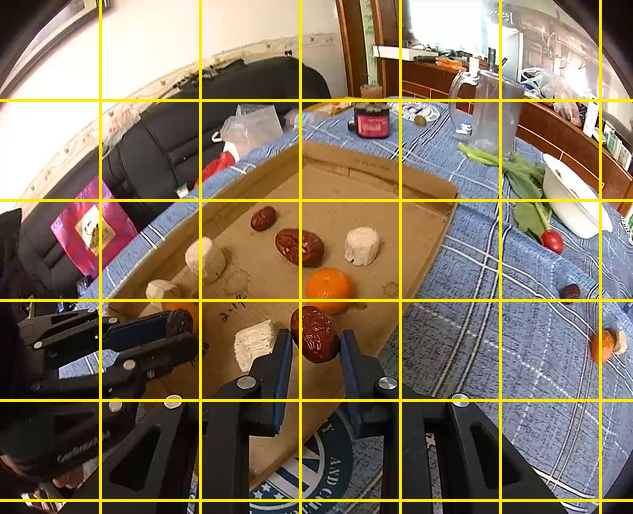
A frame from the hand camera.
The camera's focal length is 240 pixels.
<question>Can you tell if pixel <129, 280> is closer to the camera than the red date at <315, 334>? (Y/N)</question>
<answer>N</answer>
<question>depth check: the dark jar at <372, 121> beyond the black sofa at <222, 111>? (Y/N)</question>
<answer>N</answer>
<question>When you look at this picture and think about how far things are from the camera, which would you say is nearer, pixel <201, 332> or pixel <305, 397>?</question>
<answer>Looking at pixel <201, 332> and pixel <305, 397>, the camera sits closer to pixel <305, 397>.</answer>
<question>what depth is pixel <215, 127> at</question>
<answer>Looking through the camera, pixel <215, 127> is about 33.0 inches away.</answer>
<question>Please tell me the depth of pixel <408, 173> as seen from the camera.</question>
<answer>The picture puts pixel <408, 173> at a depth of 8.6 inches.</answer>
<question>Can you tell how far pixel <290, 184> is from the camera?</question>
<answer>The distance between the camera and pixel <290, 184> comes out to 11.1 inches.</answer>
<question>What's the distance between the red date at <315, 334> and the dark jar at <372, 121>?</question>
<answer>The actual distance between the red date at <315, 334> and the dark jar at <372, 121> is close to 13.3 inches.</answer>
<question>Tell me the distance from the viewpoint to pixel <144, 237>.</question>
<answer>From the viewpoint of this photo, pixel <144, 237> is 10.1 inches away.</answer>
